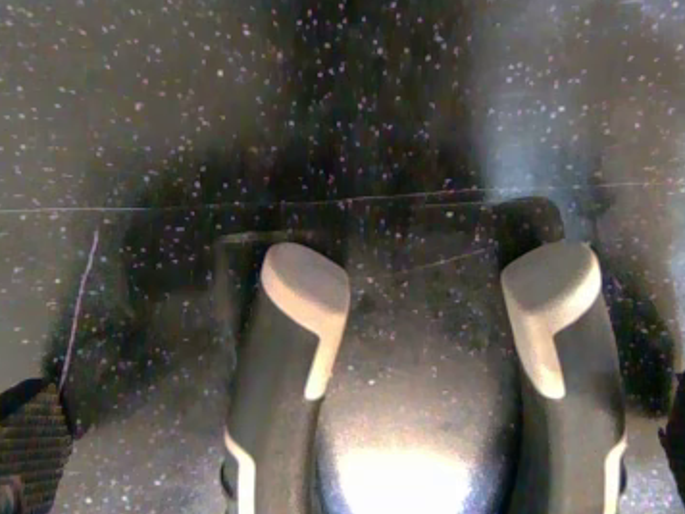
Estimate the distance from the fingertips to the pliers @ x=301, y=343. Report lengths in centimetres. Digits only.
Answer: 2.9
